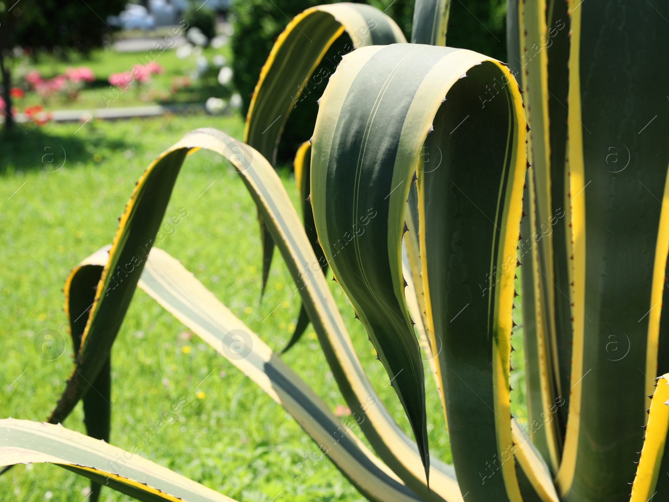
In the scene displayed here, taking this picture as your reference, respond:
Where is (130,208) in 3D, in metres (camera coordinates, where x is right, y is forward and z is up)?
(-0.33, 1.04, 0.07)

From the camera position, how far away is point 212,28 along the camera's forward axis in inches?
682

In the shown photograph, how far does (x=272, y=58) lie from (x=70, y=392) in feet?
2.29

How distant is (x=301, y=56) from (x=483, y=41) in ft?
16.3

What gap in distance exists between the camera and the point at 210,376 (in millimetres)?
2861

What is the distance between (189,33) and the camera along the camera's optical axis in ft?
56.1

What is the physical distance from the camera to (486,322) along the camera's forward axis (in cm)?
89

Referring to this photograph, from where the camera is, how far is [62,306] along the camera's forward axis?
3.61 metres

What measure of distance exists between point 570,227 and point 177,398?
2.03 m

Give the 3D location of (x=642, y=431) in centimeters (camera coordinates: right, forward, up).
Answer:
(49, 103, -29)

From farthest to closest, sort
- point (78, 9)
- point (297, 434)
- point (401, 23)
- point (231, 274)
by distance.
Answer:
1. point (78, 9)
2. point (401, 23)
3. point (231, 274)
4. point (297, 434)

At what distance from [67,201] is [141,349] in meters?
2.93

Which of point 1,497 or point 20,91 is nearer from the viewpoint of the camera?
point 1,497

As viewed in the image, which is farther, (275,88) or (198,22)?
(198,22)

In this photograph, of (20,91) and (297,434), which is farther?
(20,91)

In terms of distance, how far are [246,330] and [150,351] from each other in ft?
5.97

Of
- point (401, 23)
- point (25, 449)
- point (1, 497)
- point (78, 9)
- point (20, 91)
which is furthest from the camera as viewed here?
point (78, 9)

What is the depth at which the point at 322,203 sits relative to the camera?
27.5 inches

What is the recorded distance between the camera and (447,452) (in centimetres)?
225

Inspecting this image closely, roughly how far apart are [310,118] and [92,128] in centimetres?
365

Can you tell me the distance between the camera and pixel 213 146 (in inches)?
40.6

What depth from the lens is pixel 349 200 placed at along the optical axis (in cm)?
67

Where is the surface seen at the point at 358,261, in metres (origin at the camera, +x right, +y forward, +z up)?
(0.03, 0.70, -0.01)
